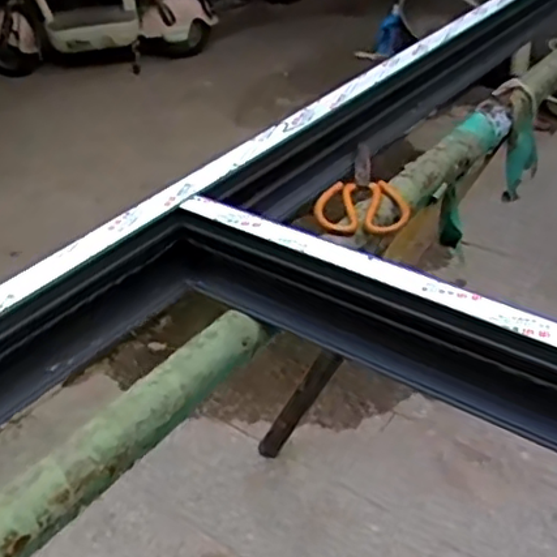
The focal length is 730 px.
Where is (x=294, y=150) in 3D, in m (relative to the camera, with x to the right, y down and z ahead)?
(0.019, -0.150, 0.847)

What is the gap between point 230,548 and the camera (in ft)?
5.644

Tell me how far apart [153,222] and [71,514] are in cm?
26.5

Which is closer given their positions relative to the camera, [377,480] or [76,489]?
[76,489]

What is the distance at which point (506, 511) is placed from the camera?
175.1cm

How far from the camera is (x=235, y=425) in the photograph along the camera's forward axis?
2059 millimetres

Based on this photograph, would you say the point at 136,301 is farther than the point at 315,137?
No

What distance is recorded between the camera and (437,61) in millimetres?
1083

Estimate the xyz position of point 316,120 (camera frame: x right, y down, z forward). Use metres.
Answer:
(0.044, -0.184, 0.840)

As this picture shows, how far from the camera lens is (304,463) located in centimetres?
193.5

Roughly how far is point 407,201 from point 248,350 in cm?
29.6

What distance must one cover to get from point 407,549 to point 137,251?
1.298m

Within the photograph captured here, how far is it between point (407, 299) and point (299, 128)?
0.323 m

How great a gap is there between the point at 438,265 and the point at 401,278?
7.141 ft

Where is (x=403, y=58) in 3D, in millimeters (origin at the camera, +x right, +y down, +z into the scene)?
(175, -308, 1003)

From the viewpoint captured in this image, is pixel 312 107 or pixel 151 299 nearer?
pixel 151 299

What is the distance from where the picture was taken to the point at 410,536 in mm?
1716

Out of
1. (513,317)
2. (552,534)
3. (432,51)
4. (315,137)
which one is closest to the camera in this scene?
(513,317)

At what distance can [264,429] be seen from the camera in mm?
2033

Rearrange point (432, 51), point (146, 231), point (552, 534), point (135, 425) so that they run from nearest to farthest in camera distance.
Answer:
point (135, 425) → point (146, 231) → point (432, 51) → point (552, 534)

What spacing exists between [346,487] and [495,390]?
137.0 centimetres

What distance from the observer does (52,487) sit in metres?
0.536

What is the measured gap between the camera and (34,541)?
521 millimetres
